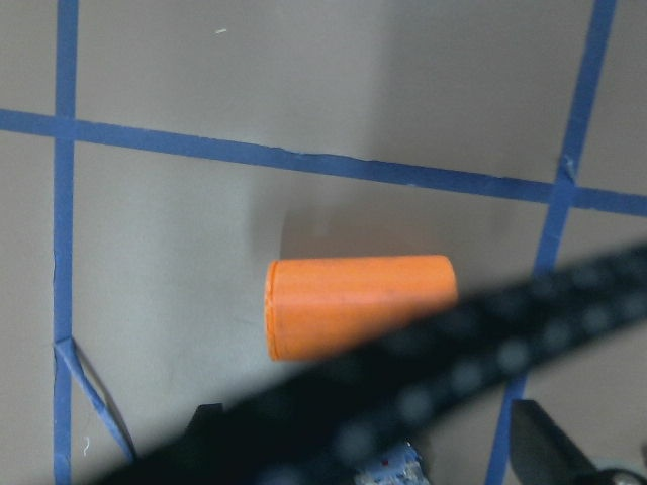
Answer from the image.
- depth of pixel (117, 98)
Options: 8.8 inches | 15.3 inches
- 8.8 inches
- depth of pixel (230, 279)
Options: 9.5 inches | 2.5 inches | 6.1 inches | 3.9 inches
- 9.5 inches
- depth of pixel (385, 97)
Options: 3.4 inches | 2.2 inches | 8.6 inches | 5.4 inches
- 8.6 inches
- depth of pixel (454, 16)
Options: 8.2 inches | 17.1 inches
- 8.2 inches
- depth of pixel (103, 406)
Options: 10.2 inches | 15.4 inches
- 10.2 inches
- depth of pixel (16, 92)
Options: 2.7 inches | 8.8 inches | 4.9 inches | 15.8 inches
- 8.8 inches
